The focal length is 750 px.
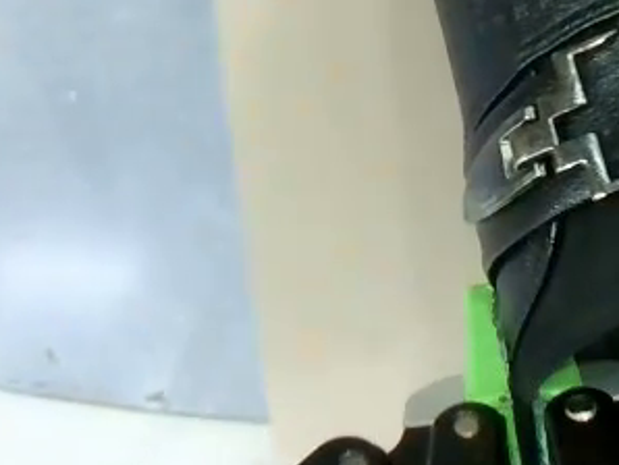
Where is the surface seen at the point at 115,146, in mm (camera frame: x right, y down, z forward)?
(-345, -146, 1291)

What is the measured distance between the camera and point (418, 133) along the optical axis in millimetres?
230

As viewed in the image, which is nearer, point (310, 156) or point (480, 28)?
point (480, 28)

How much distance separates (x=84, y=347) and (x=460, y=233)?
4.685 feet

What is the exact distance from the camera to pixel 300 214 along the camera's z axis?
25.2cm

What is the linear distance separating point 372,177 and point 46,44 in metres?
1.126

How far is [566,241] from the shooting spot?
0.110 m

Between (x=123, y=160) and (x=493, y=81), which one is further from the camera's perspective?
(x=123, y=160)

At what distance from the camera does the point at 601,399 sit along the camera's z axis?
0.362ft

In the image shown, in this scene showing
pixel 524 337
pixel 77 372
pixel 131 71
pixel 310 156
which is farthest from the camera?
pixel 77 372

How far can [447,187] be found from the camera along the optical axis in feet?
0.780

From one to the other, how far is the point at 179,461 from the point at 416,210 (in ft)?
5.048

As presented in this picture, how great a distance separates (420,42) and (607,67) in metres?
0.116

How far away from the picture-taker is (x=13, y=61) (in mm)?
1242

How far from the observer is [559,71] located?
0.363 ft

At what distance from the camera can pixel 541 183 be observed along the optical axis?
11.2 cm

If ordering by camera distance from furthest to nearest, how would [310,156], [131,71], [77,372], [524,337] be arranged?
1. [77,372]
2. [131,71]
3. [310,156]
4. [524,337]

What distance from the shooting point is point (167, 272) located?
1.409 metres

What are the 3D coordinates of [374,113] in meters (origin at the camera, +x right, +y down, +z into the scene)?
(0.020, -0.037, 0.230)

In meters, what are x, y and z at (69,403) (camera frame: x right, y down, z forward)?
(-0.548, 0.391, 1.625)

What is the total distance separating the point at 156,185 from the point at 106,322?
1.163 feet

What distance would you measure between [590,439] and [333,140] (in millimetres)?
151
